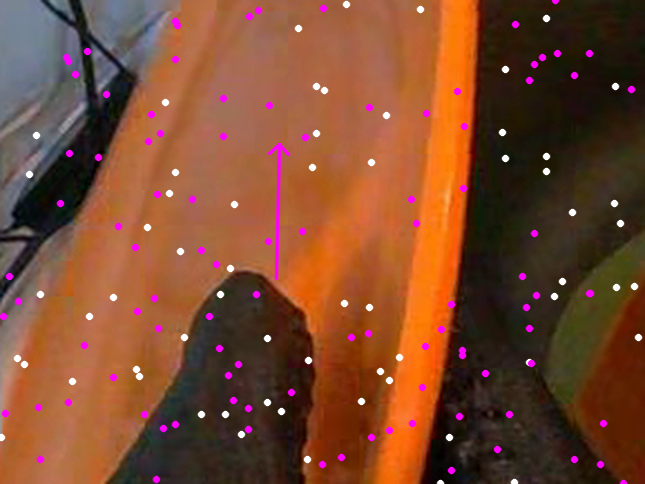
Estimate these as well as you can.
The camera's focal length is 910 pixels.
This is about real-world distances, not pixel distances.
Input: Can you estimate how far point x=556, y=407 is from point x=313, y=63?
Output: Looks like 4.3 inches.
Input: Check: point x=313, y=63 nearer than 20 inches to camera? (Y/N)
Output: Y
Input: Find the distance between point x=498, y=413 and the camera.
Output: Looks like 2.7 inches.
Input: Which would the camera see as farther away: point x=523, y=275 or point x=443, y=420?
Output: Point x=523, y=275 is further away.
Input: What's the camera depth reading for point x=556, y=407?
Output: Somewhere near 2.9 inches.
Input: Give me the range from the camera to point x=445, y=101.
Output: Maybe 3.0 inches.
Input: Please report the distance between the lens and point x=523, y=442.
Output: Roughly 2.6 inches.
